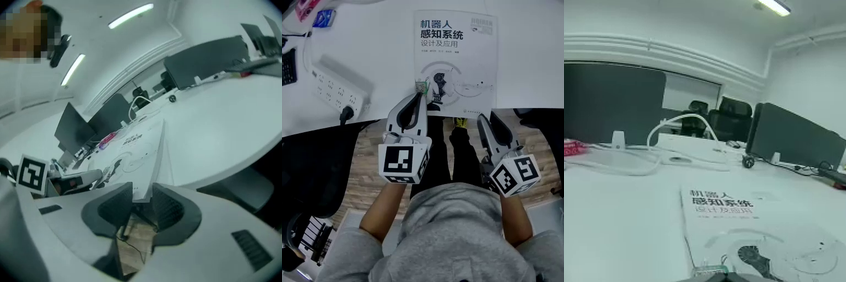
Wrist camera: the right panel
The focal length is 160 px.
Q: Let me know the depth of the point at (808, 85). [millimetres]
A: 2751 mm
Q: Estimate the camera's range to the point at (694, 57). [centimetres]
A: 310.6 cm
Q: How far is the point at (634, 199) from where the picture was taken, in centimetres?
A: 22.1 cm
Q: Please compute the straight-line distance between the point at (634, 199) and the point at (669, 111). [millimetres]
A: 3271 mm
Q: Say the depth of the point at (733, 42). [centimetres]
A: 332.0 cm
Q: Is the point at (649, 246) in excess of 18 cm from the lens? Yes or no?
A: no
